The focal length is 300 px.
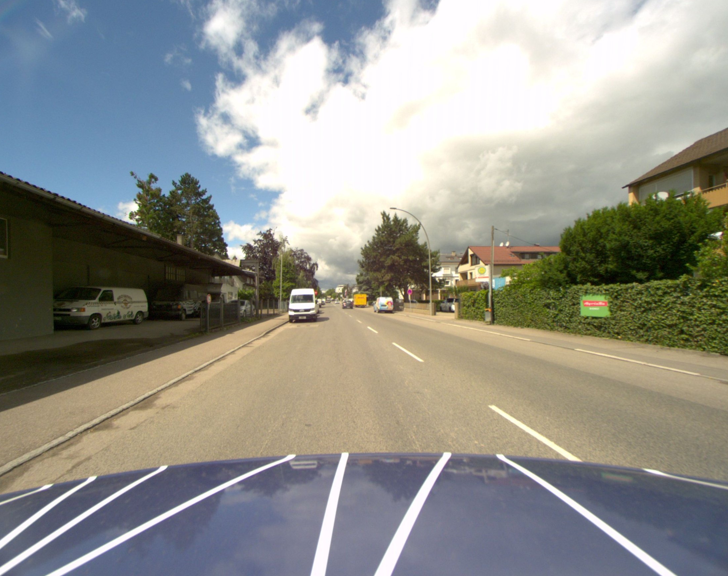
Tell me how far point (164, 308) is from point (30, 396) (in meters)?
14.7

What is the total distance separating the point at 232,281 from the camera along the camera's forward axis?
49181mm

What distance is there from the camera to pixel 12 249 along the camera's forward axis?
932 centimetres

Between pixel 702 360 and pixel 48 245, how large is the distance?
20491mm

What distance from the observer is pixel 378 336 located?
12.6 metres

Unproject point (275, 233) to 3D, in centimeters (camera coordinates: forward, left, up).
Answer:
(6377, 1912, 1134)

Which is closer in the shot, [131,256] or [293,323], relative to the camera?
[131,256]

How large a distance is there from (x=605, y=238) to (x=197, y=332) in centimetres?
1658

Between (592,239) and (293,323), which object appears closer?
(592,239)

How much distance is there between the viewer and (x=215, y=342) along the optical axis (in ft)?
37.7

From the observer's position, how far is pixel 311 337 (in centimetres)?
1342

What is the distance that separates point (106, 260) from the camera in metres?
15.4

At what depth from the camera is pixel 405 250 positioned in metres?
38.8

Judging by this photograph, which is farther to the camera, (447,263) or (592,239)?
(447,263)

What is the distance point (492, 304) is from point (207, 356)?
1510 cm

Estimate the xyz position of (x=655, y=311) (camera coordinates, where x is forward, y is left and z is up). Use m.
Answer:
(9.35, -8.43, -0.71)

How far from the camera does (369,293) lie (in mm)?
73643

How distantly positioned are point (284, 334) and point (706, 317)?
14606 mm

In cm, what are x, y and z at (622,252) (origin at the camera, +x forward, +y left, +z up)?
(1030, -819, 109)

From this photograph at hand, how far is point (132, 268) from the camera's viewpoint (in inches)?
686

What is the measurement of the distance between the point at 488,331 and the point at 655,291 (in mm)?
6315

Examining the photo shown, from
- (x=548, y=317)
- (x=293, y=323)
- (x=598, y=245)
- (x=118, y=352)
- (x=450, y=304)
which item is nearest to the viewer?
(x=118, y=352)

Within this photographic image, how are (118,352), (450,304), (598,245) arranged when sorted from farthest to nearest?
(450,304)
(598,245)
(118,352)
